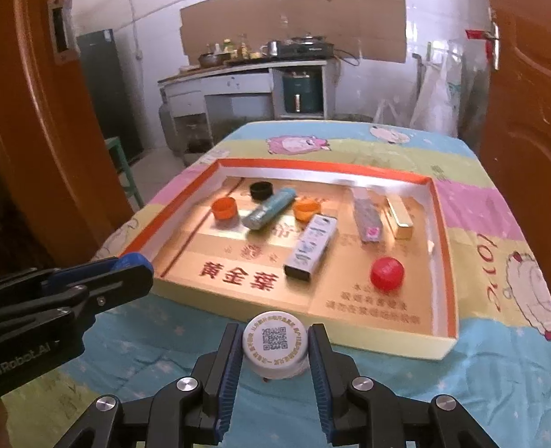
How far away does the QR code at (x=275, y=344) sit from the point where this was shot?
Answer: 110 mm
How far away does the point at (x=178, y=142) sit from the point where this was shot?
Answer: 2095 mm
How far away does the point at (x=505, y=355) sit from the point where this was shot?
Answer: 144 mm
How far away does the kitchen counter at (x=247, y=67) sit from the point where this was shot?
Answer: 1515 mm
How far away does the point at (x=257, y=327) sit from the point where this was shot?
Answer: 116 mm
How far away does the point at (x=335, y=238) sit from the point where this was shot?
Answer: 270 mm
